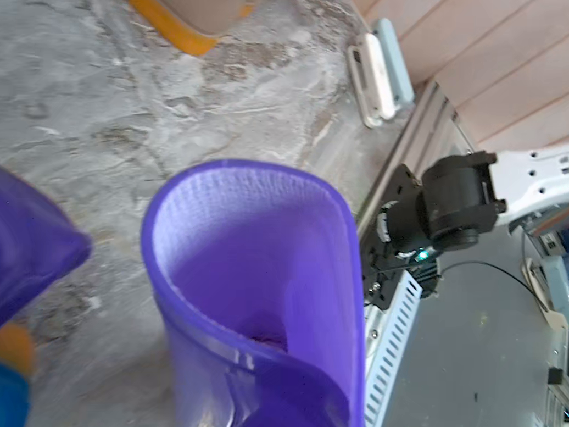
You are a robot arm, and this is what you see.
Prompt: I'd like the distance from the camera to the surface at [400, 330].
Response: 416 millimeters

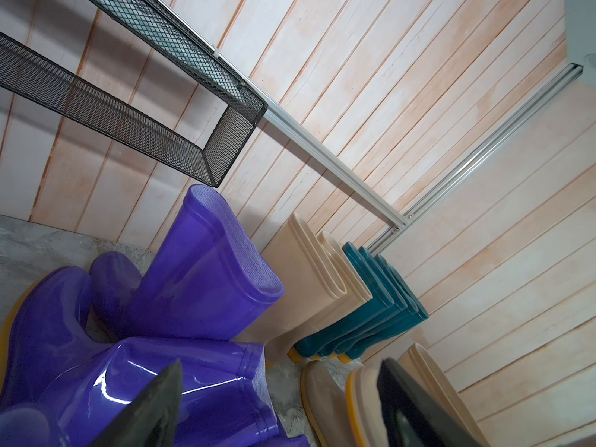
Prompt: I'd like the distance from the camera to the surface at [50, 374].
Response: 211 millimeters

